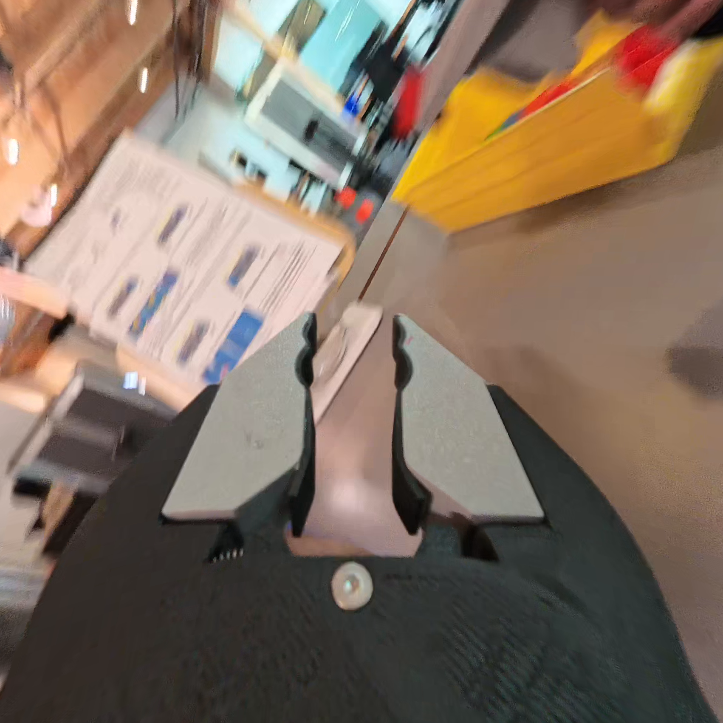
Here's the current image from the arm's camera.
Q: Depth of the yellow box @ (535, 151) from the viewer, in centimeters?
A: Approximately 31 centimeters.
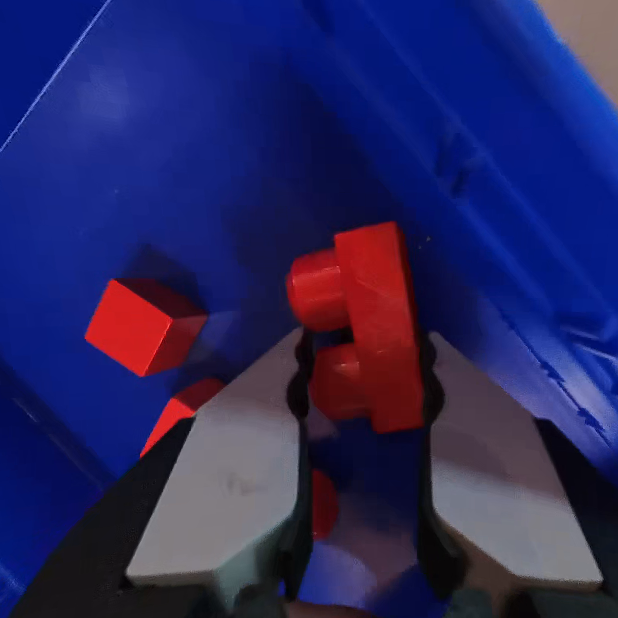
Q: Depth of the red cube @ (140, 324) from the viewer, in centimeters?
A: Approximately 15 centimeters.
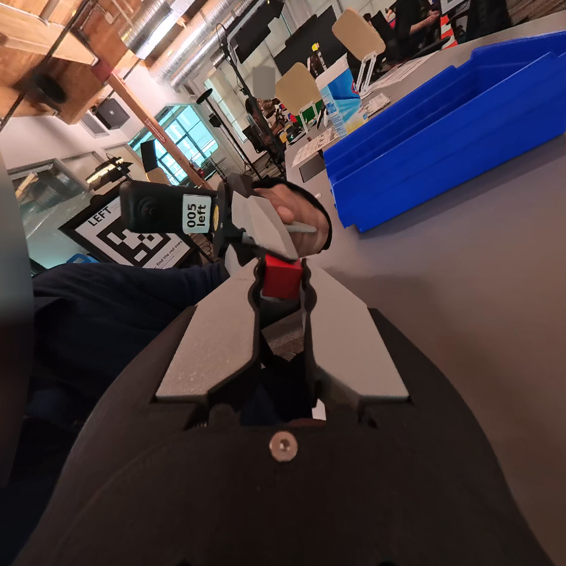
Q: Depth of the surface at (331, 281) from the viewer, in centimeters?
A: Approximately 11 centimeters.
